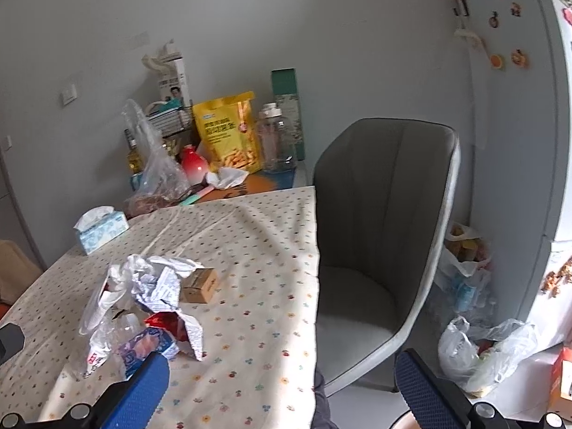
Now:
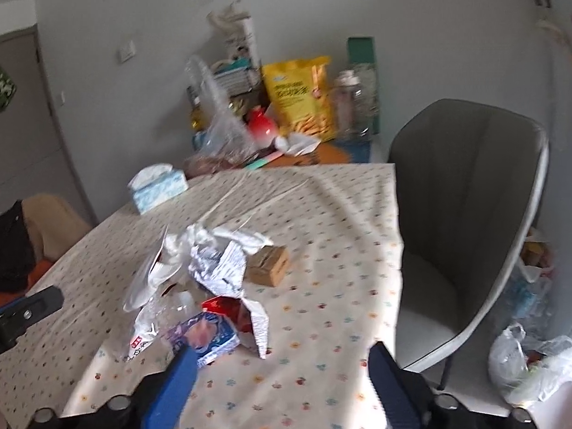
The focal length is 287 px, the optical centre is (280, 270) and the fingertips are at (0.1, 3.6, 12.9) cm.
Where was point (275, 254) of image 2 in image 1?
[205, 274]
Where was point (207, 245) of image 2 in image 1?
[146, 272]
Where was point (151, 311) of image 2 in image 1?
[103, 331]
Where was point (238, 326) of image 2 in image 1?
[177, 337]
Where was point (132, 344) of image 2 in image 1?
[89, 361]
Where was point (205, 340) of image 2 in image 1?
[149, 350]
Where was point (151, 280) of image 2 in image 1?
[101, 304]
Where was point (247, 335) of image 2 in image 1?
[184, 343]
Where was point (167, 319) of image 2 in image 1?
[117, 338]
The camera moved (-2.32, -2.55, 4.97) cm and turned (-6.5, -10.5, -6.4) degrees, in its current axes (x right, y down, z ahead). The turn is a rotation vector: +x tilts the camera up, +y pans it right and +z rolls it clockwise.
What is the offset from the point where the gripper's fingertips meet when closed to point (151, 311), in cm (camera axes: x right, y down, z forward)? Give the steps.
Same point in image 1: (103, 331)
Lens distortion: too large to triangulate
Depth ≈ 26.6 cm
Right of the camera ≈ -13.1 cm
Down from the camera ≈ 4.2 cm
From the fingertips = (right, down, depth) - fingertips = (-13.1, 4.2, 26.6) - (0.1, 3.6, 12.9) = (-13.2, 0.6, 13.7) cm
If I closed now, would that point be between the fingertips? no
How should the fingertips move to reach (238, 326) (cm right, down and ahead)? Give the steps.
Same point in image 1: (177, 337)
Lens distortion: small
With the camera's turn undone = (177, 337) rotated by (6.5, 10.5, 6.4) degrees = (230, 293)
Disparity in y = 293 - 326 = -33 px
Pixels from centre = 293 - 270 = 23 px
Depth = (focal length · move down - pixels from centre · move ahead) / disparity = (287 · (-2.55) - 23 · 4.97) / (-33) = (-731.85 - 114.31) / (-33) = -846.16 / (-33) = 25.6 cm
Right of the camera = (x - centre x) · depth / focal length = (238 - 280) · 25.6 / 287 = -3.7 cm
Down from the camera = (y - centre y) · depth / focal length = (326 - 270) · 25.6 / 287 = 5.0 cm
From the fingertips = (right, down, depth) - fingertips = (-3.7, 5.0, 25.6) - (0.1, 3.6, 12.9) = (-3.8, 1.4, 12.7) cm
If I closed now, would that point be between the fingertips? no
